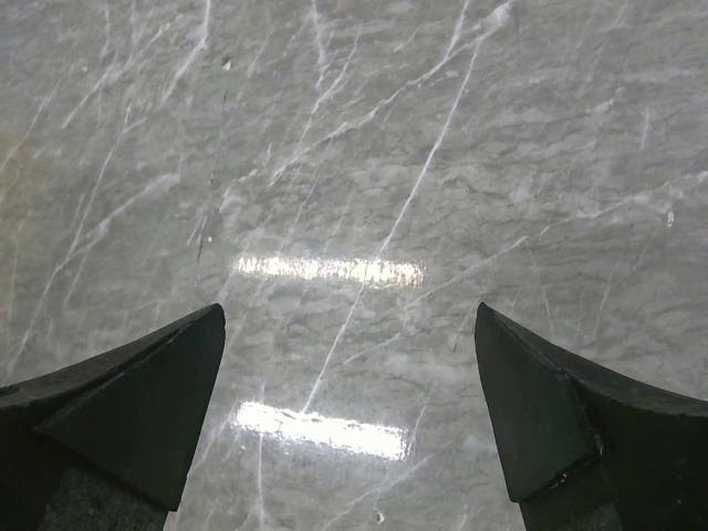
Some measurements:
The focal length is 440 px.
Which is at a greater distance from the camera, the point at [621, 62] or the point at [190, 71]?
The point at [190, 71].
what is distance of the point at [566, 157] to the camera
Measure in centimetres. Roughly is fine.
29 cm.
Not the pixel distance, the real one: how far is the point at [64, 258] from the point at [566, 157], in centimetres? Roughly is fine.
44 cm.
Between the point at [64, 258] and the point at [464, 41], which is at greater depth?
The point at [64, 258].
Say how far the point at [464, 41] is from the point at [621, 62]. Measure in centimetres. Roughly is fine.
11 cm.
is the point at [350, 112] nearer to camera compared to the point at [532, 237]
No.
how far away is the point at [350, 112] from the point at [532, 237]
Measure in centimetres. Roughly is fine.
17 cm.
